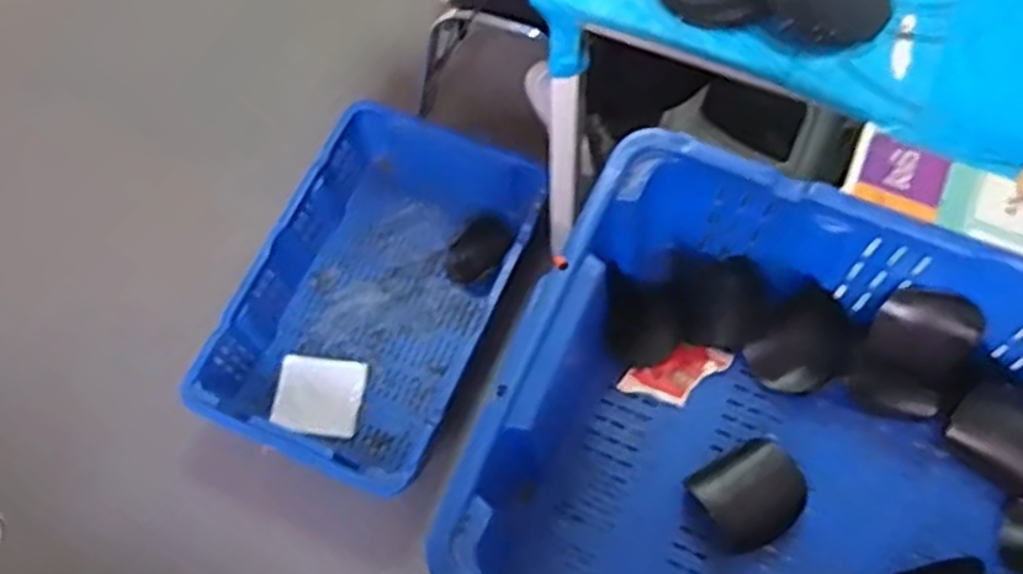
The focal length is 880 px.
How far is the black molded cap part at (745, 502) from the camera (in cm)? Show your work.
Edges: (710, 521), (797, 463)
True span ~ 9.3 cm
Span in pixels = sqrt((797 - 710)**2 + (521 - 463)**2) = 105 px
Depth = focal length * true span / span in pixels = 880 * 9.3 / 105 = 77.9 cm
